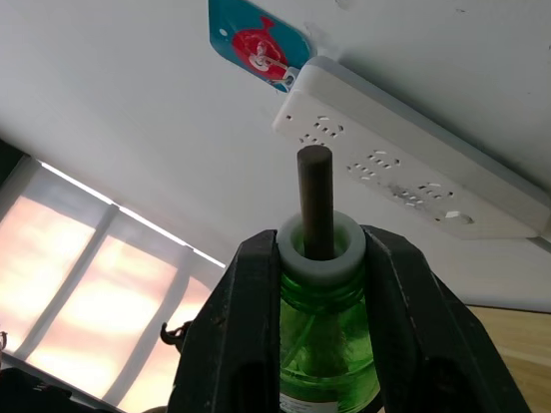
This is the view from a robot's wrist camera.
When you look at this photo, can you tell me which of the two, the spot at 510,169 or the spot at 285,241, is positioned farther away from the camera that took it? The spot at 510,169
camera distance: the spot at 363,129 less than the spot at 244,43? Yep
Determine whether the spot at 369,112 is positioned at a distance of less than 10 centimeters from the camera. Nope
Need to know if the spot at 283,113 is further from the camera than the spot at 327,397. Yep
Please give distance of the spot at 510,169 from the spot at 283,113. Roughly 15.4 centimeters
